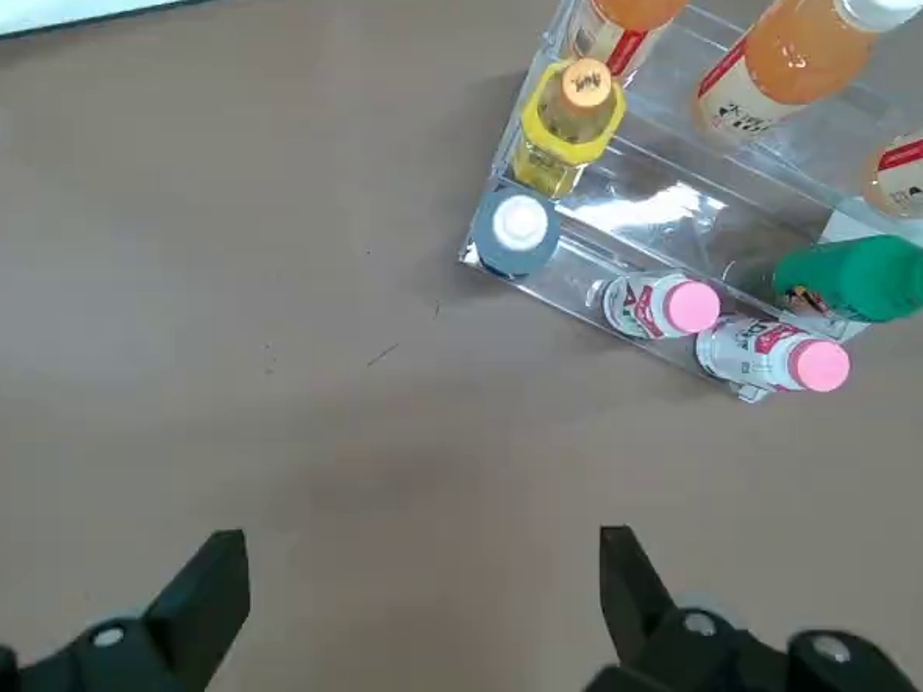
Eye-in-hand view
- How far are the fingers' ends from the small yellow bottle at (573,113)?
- around 11.0 inches
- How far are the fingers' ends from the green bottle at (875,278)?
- around 16.1 inches
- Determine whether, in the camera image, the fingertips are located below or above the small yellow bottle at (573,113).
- below
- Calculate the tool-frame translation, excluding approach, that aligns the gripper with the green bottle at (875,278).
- right: 11.7 inches, up: 2.1 inches
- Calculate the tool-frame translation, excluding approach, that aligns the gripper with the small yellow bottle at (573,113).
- right: 2.9 inches, up: 6.0 inches
